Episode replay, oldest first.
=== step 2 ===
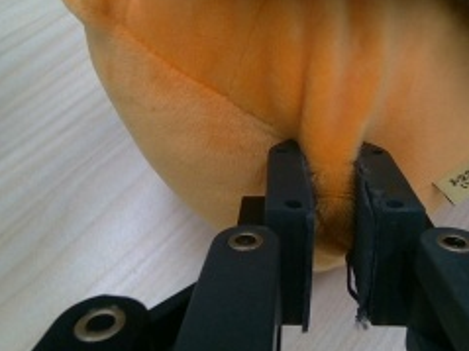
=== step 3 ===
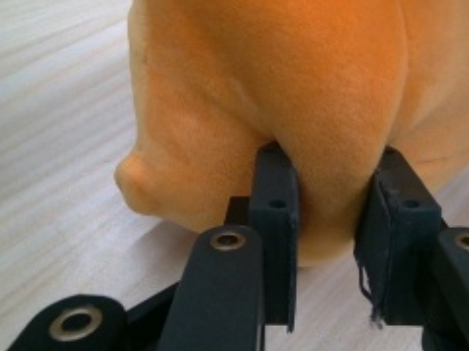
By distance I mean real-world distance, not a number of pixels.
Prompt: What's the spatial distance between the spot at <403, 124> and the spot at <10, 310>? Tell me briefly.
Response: ~128 mm

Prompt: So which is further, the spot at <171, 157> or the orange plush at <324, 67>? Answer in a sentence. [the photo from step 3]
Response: That would be the spot at <171, 157>.

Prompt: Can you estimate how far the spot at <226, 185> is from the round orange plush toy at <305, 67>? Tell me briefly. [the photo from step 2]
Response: 34 mm

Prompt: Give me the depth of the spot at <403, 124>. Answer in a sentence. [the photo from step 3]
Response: The camera is 90 mm from the spot at <403, 124>.

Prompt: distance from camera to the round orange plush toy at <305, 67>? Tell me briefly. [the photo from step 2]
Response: Approximately 100 mm.

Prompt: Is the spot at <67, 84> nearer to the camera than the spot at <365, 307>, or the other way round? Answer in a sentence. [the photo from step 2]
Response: The spot at <365, 307> is nearer.

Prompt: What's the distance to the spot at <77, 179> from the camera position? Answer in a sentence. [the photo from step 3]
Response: It's about 168 mm away.

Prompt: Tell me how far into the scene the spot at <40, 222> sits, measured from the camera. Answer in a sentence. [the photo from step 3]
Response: It's about 158 mm away.

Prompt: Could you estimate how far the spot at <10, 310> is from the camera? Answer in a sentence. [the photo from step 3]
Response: The depth is 141 mm.

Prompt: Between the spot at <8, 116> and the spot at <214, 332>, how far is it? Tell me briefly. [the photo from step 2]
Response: Best guess: 192 mm.

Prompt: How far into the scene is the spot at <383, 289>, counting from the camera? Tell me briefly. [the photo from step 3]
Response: 78 mm or so.

